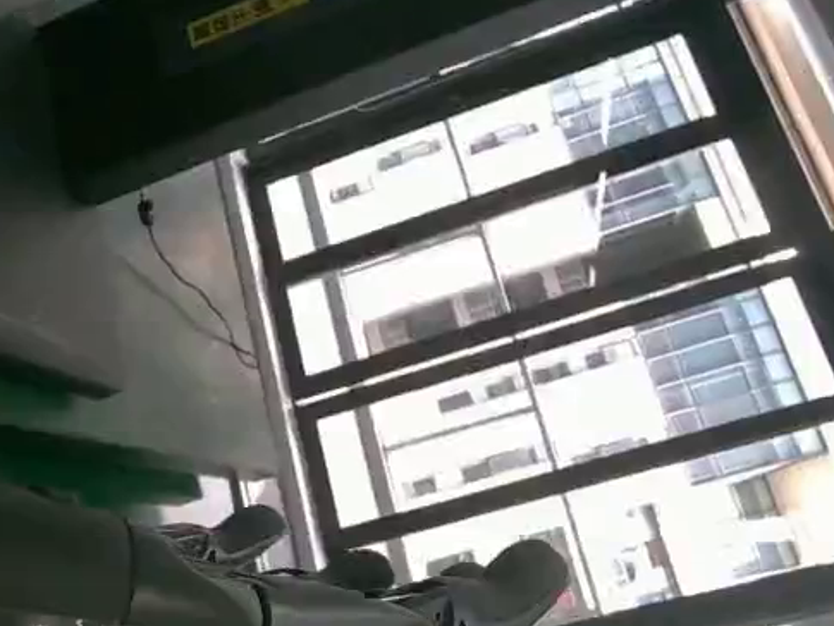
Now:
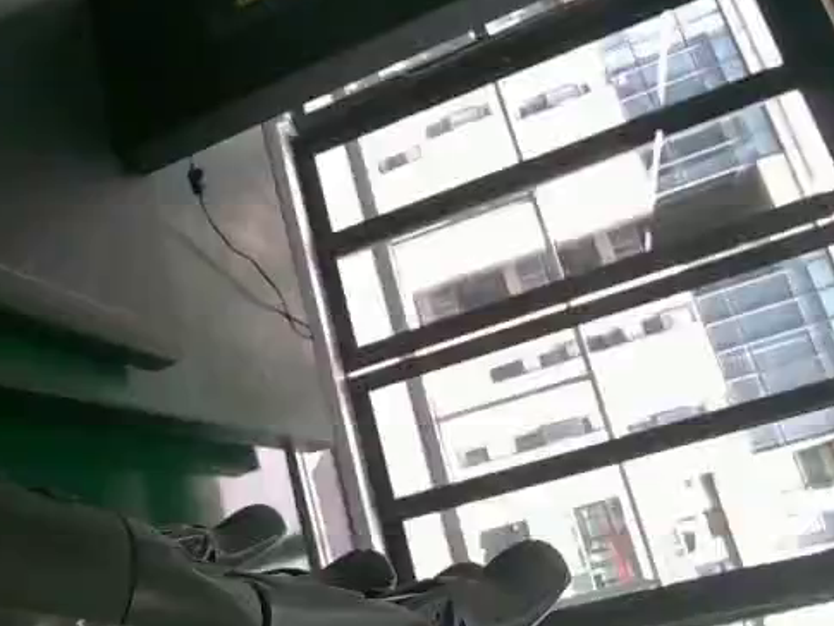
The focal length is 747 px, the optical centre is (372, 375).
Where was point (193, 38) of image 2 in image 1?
[146, 76]
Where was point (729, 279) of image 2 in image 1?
[669, 316]
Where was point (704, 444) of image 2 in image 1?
[644, 475]
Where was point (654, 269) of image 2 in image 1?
[596, 304]
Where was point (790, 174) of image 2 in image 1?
[725, 217]
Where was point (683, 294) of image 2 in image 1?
[625, 330]
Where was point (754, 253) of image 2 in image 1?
[691, 292]
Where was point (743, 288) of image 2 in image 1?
[682, 324]
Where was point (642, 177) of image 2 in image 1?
[586, 216]
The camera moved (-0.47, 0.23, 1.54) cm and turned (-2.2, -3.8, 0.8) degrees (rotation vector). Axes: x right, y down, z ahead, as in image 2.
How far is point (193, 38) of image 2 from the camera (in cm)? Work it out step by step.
In image 1: (146, 76)
Lens distortion: small
Corrected for the turn = (146, 76) rotated by (2.2, 3.8, -0.8) degrees = (192, 51)
Shift in y = 51 − 38 = 13 px
Pixels from centre = 51 − 375 = -324 px
Depth = (focal length × move down − pixels from centre × move ahead) ÷ shift = (747 × 0.23 − (-324) × 1.54) ÷ 13 = (171.81 − (-498.96)) ÷ 13 = 670.77 ÷ 13 = 51.6 cm
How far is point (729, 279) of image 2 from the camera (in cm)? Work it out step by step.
In image 1: (669, 316)
Lens distortion: small
Corrected for the turn = (669, 316) rotated by (2.2, 3.8, -0.8) degrees = (728, 280)
Shift in x = 728 − 729 = -1 px, too small to triangulate
Depth ≈ 258.3 cm
